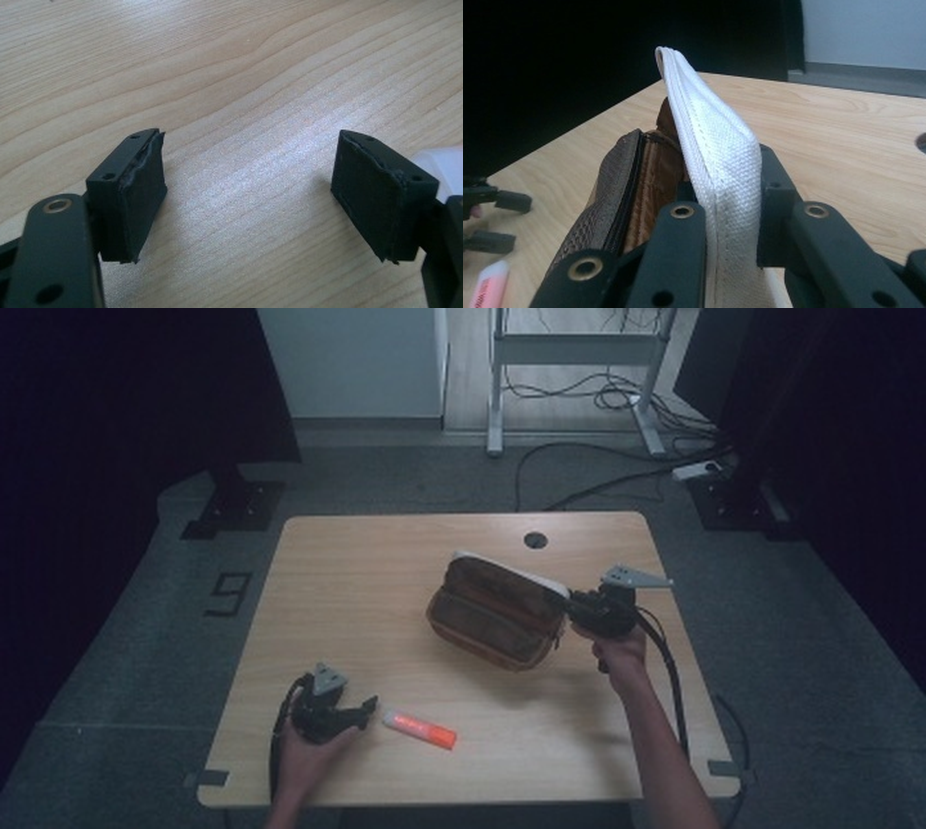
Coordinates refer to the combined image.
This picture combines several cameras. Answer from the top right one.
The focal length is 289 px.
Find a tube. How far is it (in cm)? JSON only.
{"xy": [490, 282], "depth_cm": 27.6}
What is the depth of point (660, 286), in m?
0.049
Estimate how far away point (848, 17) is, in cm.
155.7
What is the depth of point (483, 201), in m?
0.354
